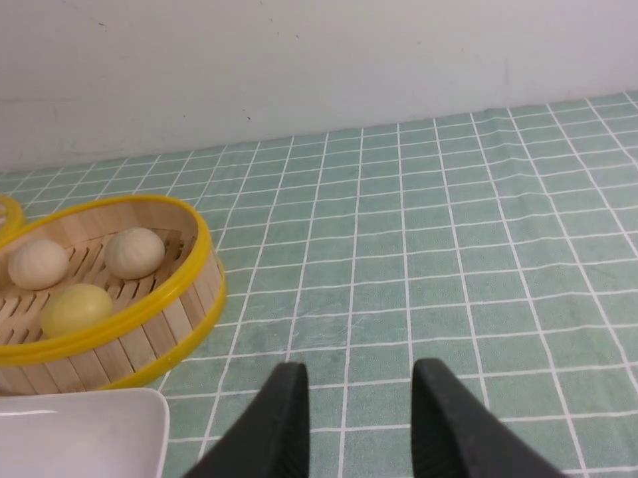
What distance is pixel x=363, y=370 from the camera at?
44.5cm.

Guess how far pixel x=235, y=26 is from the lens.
75.7cm.

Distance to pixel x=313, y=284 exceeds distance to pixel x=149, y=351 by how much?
7.7cm.

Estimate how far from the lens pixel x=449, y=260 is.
53.9cm.

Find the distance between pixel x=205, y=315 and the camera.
50.9cm.

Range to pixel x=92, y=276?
57.3cm.

